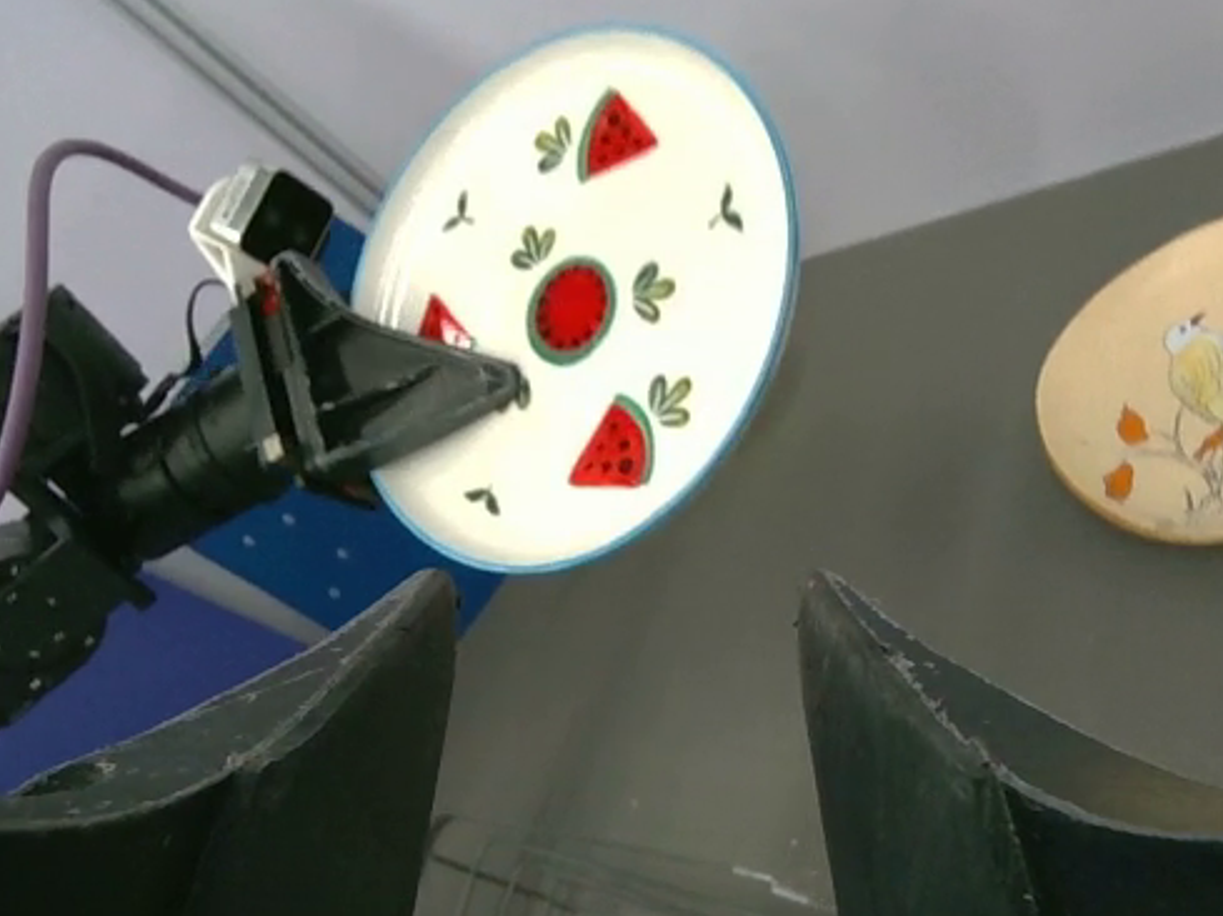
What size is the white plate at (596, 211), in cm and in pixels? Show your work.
True size ≈ 19.9 cm
Opposite edges: (410, 527), (731, 77)
Apparent size = √((731 - 410)² + (527 - 77)²) = 553 px
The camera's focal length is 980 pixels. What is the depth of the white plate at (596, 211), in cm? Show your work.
Depth = focal length · true size / apparent size = 980 · 19.9 / 553 = 35.3 cm
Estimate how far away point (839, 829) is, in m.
0.12
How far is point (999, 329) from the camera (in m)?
0.64
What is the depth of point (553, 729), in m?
0.72
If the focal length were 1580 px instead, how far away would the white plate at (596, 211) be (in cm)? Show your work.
Depth = focal length · true size / apparent size = 1580 · 19.9 / 553 = 56.9 cm
